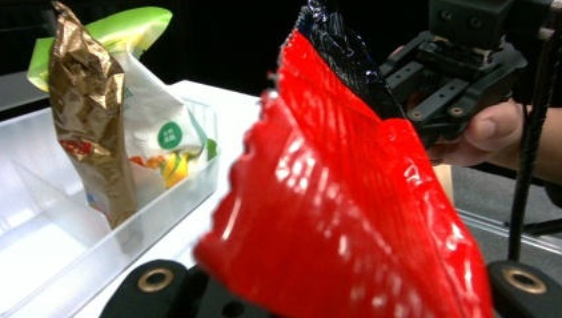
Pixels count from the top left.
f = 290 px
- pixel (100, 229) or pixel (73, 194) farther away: pixel (73, 194)
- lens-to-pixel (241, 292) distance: 2.4 inches
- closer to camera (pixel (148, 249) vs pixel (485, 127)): pixel (485, 127)
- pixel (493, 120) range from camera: 7.4 inches
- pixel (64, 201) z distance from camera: 8.9 inches
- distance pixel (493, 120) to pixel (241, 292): 7.9 inches
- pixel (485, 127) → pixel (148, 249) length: 11.0 inches
